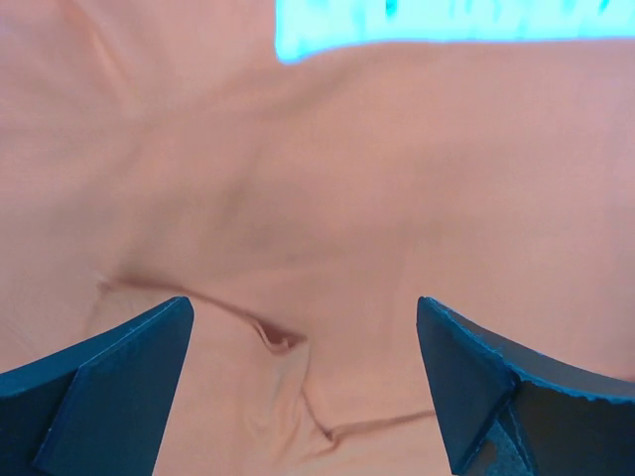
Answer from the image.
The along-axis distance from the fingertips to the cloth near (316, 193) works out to 102 mm.
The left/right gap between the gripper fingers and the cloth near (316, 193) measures 4 mm to the right.
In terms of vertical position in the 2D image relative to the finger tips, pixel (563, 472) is further down.
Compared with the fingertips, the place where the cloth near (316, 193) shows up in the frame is higher.
